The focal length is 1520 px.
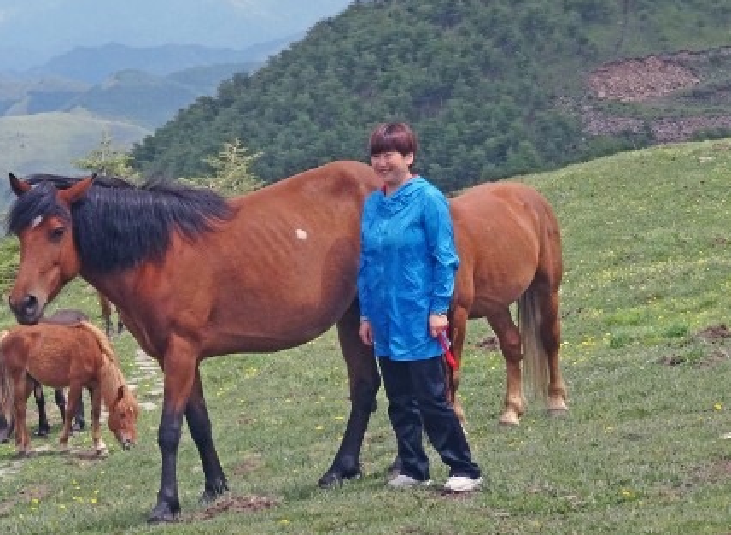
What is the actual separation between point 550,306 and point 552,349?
0.49 metres

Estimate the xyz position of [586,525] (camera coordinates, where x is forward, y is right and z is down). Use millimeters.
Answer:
(10793, 1559, 1819)

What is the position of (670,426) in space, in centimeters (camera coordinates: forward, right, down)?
(1510, 300, 157)

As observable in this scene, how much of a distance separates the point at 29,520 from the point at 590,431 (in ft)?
18.4

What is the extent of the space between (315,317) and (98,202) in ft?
6.97

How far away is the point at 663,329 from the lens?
2348cm

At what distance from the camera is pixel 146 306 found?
1278 centimetres

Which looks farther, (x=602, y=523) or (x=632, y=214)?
(x=632, y=214)

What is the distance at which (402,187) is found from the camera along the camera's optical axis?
12.1 m

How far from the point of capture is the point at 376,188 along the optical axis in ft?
43.4

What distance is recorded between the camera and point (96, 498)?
15.7 meters

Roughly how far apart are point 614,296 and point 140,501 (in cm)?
1517

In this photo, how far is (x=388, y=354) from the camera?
12402 millimetres

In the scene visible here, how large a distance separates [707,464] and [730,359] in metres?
6.78

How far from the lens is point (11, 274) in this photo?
60.2m

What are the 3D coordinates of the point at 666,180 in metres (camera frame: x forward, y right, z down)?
(40.56, 8.01, -2.32)

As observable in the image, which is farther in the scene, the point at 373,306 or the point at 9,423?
the point at 9,423

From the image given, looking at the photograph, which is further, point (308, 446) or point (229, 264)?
point (308, 446)

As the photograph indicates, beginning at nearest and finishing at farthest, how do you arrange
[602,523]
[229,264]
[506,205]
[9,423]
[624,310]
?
[602,523]
[229,264]
[506,205]
[9,423]
[624,310]

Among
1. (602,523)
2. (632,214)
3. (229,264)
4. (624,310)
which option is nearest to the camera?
(602,523)

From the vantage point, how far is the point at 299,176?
1364 cm

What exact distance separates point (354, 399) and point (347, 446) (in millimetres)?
430

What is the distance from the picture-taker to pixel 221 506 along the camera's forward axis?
12926 mm
